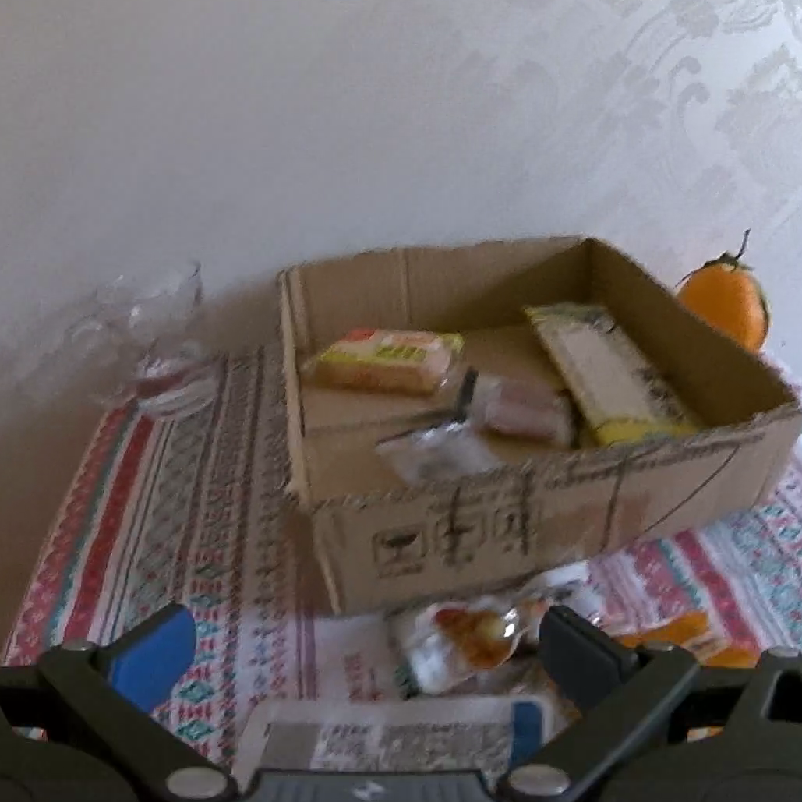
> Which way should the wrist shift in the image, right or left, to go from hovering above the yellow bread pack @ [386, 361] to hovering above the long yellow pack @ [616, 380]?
Right
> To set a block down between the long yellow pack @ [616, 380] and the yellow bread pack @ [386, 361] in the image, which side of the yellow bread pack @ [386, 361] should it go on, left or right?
Right
